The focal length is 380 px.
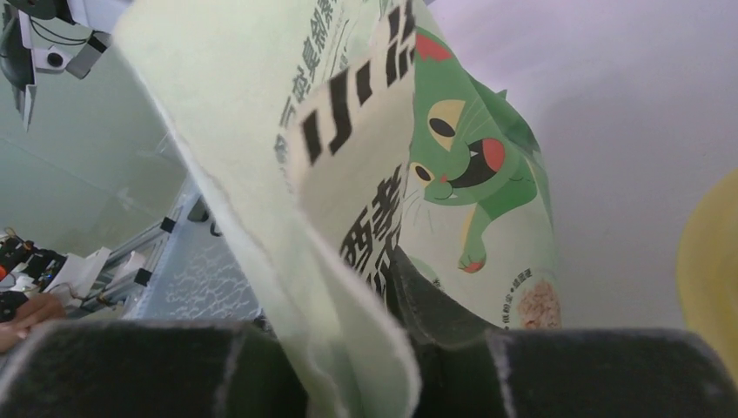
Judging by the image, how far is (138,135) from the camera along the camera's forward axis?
52.65 inches

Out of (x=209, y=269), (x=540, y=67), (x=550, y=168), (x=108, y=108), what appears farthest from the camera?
(x=108, y=108)

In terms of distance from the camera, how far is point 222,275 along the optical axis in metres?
0.545

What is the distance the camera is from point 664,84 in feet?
0.925

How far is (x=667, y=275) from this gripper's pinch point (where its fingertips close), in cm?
18.8

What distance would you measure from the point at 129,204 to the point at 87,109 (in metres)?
0.414

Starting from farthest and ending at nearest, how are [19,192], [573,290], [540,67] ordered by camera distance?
[19,192]
[540,67]
[573,290]

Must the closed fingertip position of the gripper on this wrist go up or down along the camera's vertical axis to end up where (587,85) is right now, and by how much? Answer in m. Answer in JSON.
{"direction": "up", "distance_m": 0.125}

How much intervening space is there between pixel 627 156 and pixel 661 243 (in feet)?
0.242

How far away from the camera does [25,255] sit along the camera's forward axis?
839 mm

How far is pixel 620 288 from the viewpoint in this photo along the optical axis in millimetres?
229

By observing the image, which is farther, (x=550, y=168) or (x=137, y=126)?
(x=137, y=126)

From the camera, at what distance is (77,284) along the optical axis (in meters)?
0.849

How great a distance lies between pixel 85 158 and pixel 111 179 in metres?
0.114

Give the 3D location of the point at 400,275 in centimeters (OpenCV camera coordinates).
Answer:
(0.8, 1.9, 10.7)

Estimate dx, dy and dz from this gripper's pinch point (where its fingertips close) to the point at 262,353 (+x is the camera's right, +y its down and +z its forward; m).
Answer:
(-0.009, -0.003, -0.115)

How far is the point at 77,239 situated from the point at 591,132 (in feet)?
6.266

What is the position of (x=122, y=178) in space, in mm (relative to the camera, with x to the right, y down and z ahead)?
(-961, -119, 1430)

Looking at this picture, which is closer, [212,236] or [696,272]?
[696,272]

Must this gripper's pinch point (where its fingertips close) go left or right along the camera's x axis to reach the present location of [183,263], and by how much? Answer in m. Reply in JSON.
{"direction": "left", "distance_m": 0.331}

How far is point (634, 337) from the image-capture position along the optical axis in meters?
0.034

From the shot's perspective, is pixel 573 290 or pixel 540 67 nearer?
pixel 573 290

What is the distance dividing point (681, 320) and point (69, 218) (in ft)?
6.227

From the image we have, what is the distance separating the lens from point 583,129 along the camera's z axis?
1.004 ft

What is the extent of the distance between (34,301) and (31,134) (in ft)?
2.759

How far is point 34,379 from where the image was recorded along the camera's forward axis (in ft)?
0.103

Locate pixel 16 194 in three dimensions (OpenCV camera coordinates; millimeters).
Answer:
(-1333, -54, 1393)
